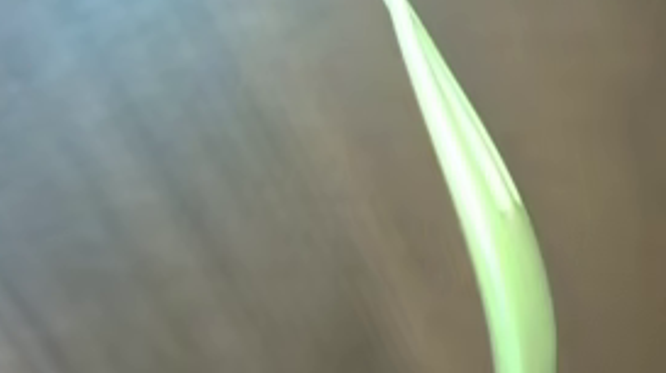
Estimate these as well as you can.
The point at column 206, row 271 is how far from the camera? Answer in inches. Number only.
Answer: 8.1
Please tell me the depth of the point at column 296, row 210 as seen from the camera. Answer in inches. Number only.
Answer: 8.3
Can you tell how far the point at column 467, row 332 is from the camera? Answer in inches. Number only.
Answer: 8.5
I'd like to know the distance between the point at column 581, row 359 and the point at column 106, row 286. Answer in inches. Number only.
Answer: 5.0
